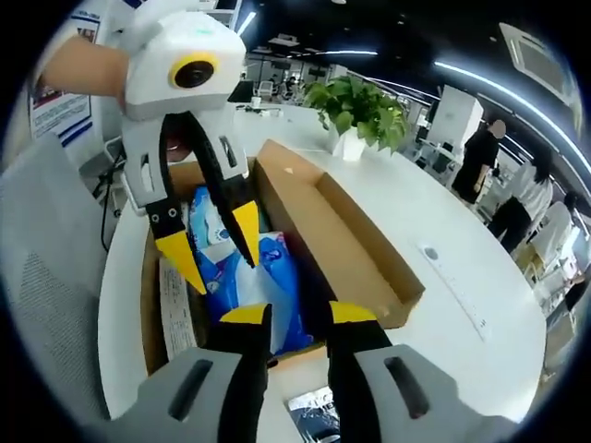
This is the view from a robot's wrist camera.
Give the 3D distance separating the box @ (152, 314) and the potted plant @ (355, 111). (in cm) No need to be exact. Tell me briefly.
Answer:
Straight line: 63 cm.
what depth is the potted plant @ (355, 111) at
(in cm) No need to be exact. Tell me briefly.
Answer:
About 50 cm.
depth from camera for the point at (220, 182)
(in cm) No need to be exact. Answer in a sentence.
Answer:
It's 13 cm away.
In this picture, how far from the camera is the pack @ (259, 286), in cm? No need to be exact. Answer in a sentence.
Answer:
It's 16 cm away.
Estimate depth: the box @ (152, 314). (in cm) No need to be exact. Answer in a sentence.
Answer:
It's roughly 11 cm from the lens.
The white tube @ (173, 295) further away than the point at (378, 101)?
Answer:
No.
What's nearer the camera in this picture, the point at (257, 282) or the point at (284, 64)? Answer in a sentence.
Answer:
The point at (257, 282) sits closer.
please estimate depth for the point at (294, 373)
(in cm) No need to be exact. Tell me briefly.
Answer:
16 cm, roughly.
